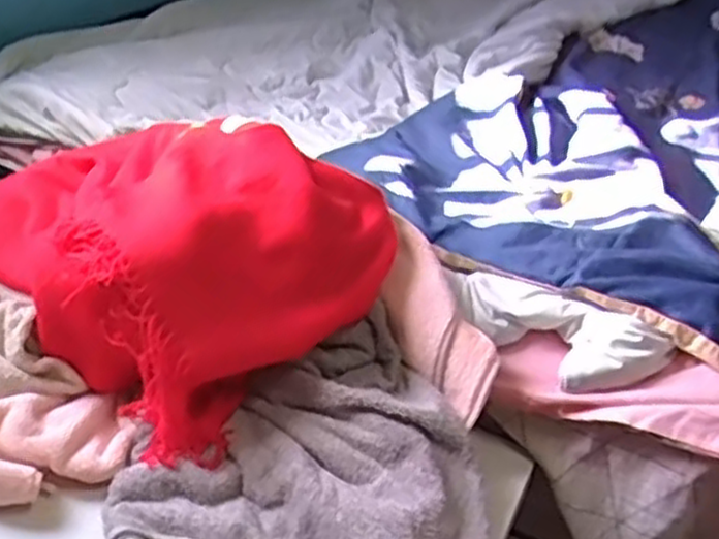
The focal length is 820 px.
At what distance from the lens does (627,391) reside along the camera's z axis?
64.8 cm

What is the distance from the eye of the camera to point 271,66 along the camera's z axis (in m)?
1.115

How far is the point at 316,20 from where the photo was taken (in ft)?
4.084

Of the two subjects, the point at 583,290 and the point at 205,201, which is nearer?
the point at 205,201

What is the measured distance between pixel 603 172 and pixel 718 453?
1.177 feet

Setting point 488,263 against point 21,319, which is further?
point 488,263

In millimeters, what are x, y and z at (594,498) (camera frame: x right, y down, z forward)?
(196, 191, 694)

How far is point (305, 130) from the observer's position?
993mm

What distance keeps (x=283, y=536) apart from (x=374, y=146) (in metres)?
0.435

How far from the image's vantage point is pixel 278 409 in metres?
0.647

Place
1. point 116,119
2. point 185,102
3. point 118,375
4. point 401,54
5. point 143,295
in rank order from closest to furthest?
point 143,295 < point 118,375 < point 116,119 < point 185,102 < point 401,54

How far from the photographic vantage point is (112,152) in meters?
0.687

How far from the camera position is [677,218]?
0.791m

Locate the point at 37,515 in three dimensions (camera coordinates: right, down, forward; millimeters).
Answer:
(-235, 180, 585)

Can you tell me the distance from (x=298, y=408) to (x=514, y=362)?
0.631 feet

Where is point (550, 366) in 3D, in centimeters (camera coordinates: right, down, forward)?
(16.1, 8.2, 69.9)

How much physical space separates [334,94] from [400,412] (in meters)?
0.574

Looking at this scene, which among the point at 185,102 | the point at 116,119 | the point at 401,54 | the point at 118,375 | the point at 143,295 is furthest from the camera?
the point at 401,54

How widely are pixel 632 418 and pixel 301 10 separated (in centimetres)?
85.1

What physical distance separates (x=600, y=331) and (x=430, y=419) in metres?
0.160

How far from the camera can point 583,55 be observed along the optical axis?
132.9cm

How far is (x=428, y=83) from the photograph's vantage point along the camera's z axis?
1.142 metres
